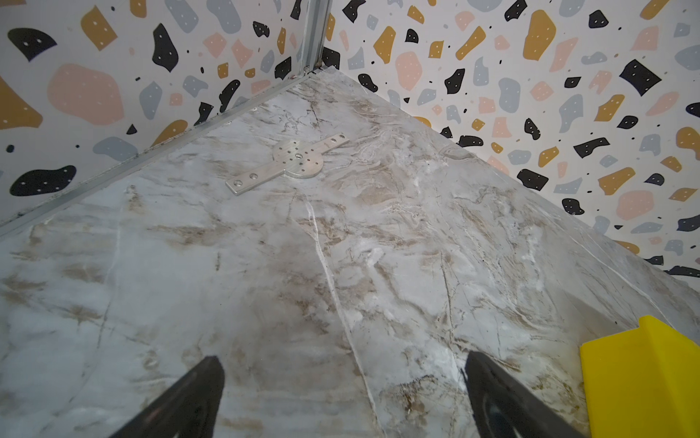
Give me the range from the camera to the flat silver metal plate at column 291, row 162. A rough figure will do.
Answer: 31 centimeters
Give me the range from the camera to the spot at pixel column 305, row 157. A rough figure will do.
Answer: 33 centimeters
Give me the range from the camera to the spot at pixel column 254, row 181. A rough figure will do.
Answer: 28 centimeters
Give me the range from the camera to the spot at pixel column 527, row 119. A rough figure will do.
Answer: 46 centimeters
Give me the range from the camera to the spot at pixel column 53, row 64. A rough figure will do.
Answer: 21 centimeters
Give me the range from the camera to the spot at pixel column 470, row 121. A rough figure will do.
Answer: 50 centimeters
